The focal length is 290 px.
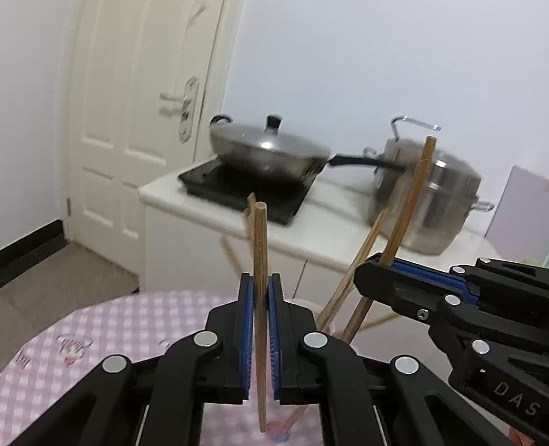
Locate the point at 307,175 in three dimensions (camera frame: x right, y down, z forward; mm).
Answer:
(76, -109, 675)

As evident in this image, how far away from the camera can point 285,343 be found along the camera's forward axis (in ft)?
0.277

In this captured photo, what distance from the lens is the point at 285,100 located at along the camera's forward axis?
0.920 m

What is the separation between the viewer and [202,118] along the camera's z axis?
100.3 cm

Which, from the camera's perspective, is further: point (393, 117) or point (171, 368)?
point (393, 117)

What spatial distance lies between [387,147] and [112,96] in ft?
3.687

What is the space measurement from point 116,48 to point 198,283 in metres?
1.064

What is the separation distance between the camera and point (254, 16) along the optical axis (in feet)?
2.697

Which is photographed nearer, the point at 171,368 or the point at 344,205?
the point at 171,368

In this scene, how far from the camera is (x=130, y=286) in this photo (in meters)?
1.363

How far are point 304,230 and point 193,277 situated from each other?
0.275 meters

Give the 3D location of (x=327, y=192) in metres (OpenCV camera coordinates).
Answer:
(0.166, -0.096, 0.906)

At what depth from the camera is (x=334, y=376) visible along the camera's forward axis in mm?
66

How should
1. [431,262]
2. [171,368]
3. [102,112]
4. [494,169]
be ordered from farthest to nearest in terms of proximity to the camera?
[102,112] → [494,169] → [431,262] → [171,368]

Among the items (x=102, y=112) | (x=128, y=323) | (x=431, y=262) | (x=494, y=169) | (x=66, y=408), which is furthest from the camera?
(x=102, y=112)

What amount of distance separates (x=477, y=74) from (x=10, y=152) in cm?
193.8

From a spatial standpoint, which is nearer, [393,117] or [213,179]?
[213,179]

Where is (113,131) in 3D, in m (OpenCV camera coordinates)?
(-0.723, -0.407, 1.138)

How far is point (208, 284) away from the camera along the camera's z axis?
0.648 metres

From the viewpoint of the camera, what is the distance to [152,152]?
3.686ft

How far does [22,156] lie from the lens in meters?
1.024

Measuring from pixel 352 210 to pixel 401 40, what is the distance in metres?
0.573

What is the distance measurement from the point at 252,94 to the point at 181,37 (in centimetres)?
36.5
